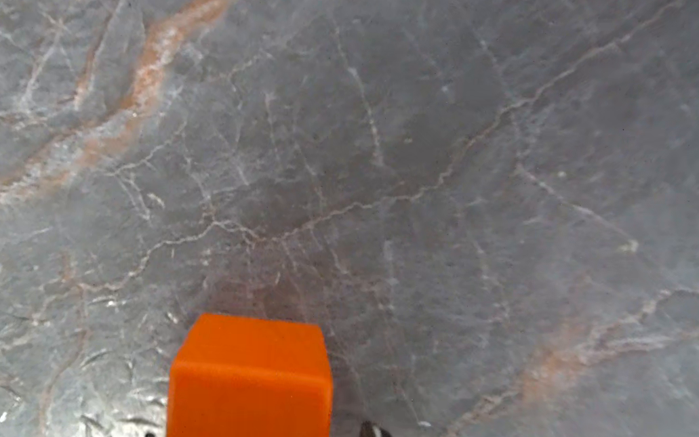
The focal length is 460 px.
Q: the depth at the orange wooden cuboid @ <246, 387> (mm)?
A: 79 mm.
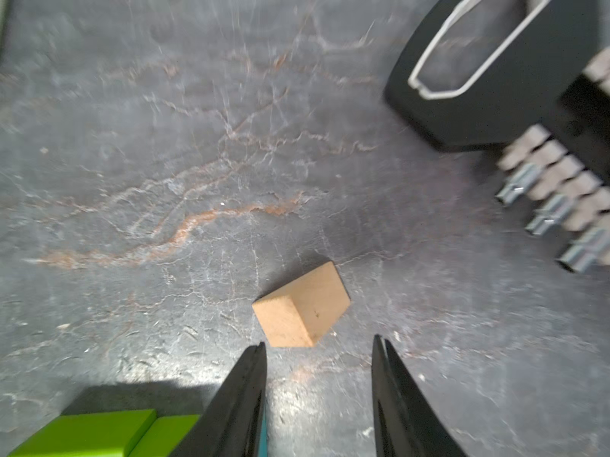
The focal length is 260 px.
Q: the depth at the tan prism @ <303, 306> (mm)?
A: 136 mm.
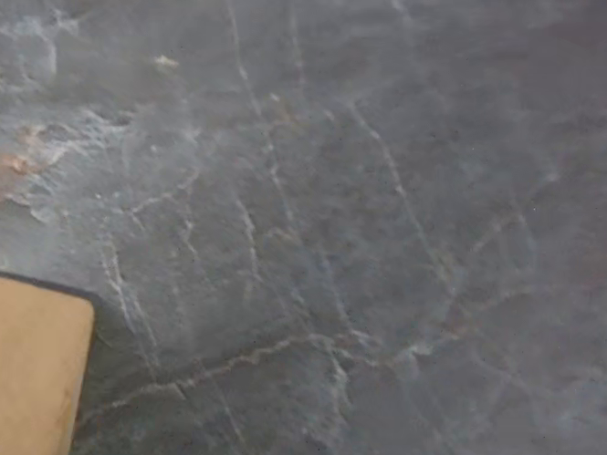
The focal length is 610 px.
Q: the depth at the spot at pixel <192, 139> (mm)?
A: 112 mm.
